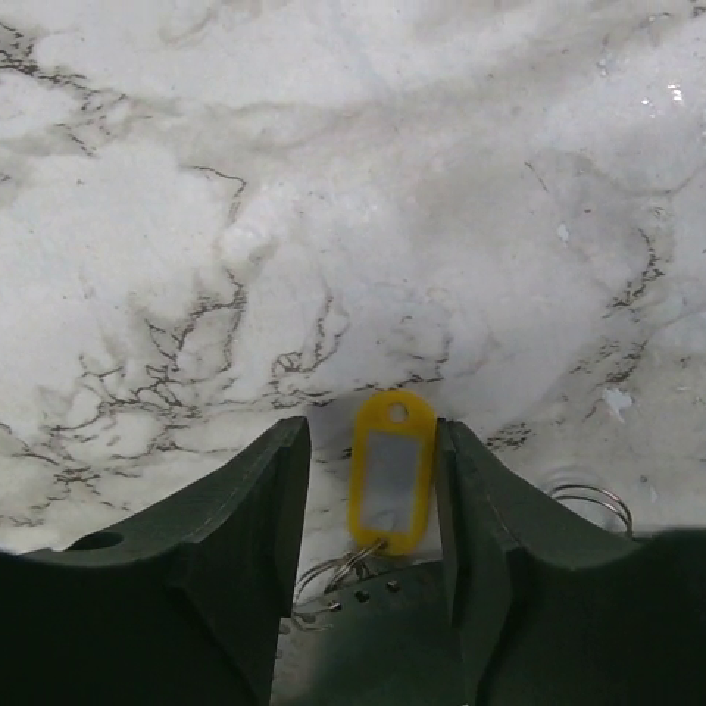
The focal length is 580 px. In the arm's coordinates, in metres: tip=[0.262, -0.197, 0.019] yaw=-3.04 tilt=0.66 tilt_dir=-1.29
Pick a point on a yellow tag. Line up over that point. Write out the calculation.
Yellow tag: at (393, 468)
Where the gripper would land: (375, 426)
Gap right in the picture ≈ 0.005 m
Gap up in the picture ≈ -0.013 m
Picture right, in the arm's axes = (cos(yaw), sin(yaw)) = (cos(-3.04), sin(-3.04)) = (-0.995, -0.101)
Picture up, in the arm's axes = (-sin(yaw), cos(yaw)) = (0.101, -0.995)
Move = gap right × picture right + gap up × picture up = 0.005 × (-0.995, -0.101) + (-0.013) × (0.101, -0.995) = (-0.006, 0.012) m
Target = tip + move = (0.262, -0.197) + (-0.006, 0.012) = (0.256, -0.185) m
Length of the move = √((-0.006)² + 0.012²) = 0.013 m
Already lined up (within 0.02 m)? 0.013 < 0.02, so yes
